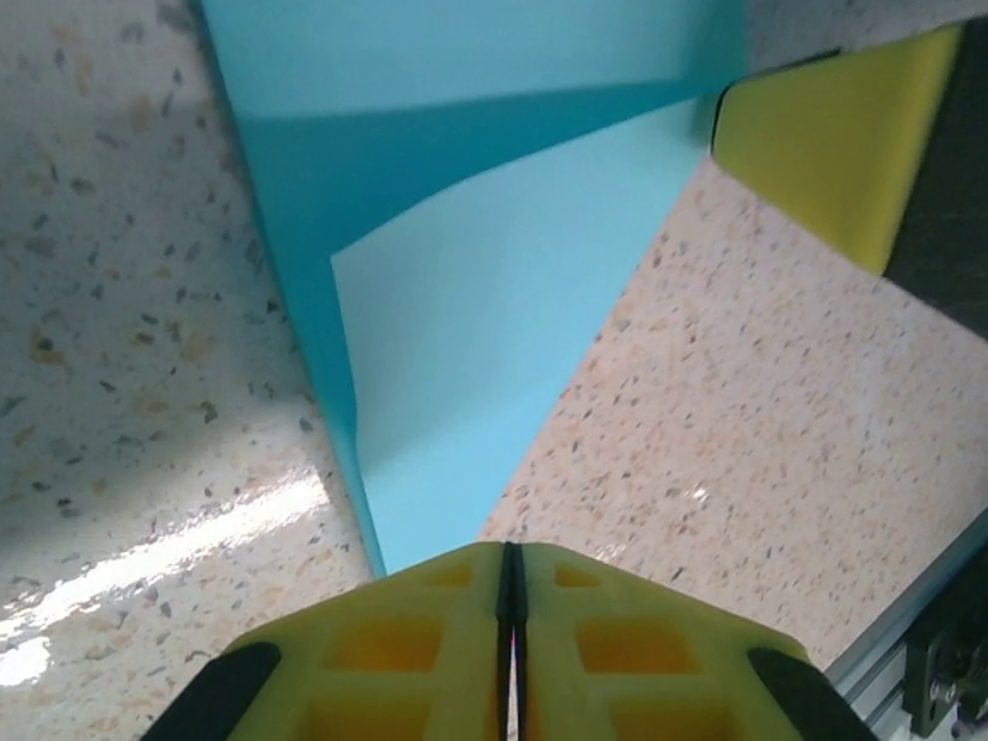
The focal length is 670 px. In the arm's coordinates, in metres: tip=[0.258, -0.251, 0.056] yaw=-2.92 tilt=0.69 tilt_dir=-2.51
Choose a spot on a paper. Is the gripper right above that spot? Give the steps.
Paper: at (404, 60)
Where the gripper would land: (373, 468)
Gap right in the image ≈ 0.010 m
Gap up in the image ≈ 0.076 m
Image right, in the arm's axes = (cos(yaw), sin(yaw)) = (cos(-2.92), sin(-2.92)) = (-0.976, -0.220)
Image up, in the arm's axes = (-sin(yaw), cos(yaw)) = (0.220, -0.976)
Move = gap right · image right + gap up · image up = 0.010 · (-0.976, -0.220) + 0.076 · (0.220, -0.976) = (0.007, -0.076) m
New position = tip + move = (0.258, -0.251) + (0.007, -0.076) = (0.265, -0.327) m
Distance to move = √(0.007² + (-0.076)²) = 0.076 m
Lined up (within 0.02 m)? 0.076 ≥ 0.02, so no
